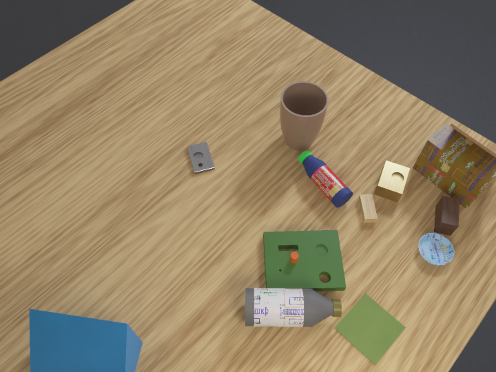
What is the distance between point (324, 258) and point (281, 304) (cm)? Approx. 14.0 centimetres
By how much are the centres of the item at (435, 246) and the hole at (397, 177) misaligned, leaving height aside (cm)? Approx. 15.8 centimetres
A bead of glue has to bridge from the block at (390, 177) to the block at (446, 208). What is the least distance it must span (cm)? Approx. 7.3 centimetres
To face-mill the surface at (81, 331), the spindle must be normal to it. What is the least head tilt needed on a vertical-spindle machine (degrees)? Approx. 46°
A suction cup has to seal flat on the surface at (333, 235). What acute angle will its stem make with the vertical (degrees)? Approx. 0°
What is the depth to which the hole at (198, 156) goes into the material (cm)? Approx. 0.6 centimetres
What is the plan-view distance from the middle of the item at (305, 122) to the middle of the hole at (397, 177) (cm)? Approx. 22.8 centimetres
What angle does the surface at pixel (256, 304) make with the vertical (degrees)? Approx. 80°
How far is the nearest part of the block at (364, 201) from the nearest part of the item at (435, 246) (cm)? Approx. 8.7 centimetres
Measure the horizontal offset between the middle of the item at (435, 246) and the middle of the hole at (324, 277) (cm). Approx. 22.5 centimetres
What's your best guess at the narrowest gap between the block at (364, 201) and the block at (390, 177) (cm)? Approx. 1.2 centimetres
